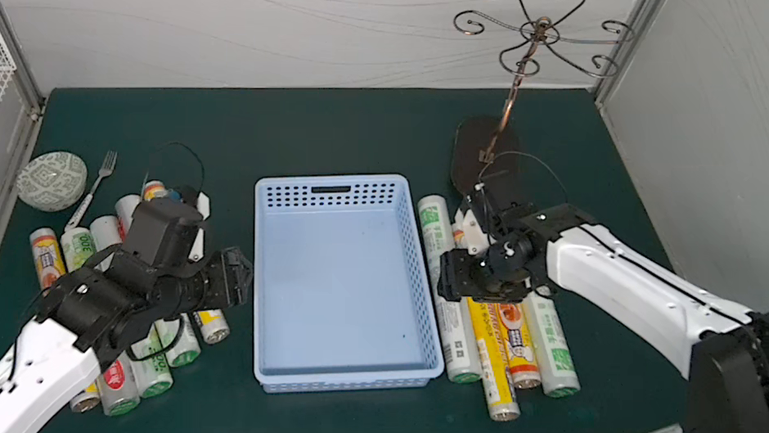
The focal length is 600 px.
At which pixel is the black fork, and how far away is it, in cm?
(111, 158), 111.4 cm
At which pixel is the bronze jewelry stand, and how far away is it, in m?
(486, 146), 1.096 m
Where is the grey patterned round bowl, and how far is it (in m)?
(47, 182), 1.064 m
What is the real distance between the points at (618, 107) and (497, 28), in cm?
53.3
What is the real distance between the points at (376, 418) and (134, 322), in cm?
45.3
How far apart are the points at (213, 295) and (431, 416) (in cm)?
38.6
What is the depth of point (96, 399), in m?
0.818
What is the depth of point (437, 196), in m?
1.024
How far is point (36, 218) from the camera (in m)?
1.040
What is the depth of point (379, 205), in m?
1.046
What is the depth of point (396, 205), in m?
1.030
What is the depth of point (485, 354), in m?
0.860
